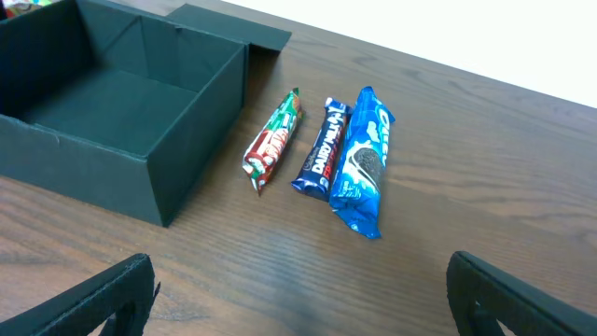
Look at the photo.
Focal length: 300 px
For the Oreo packet at x=355, y=196 versus the green-and-red packet at x=266, y=148, the item nearer the tool tip is the Oreo packet.
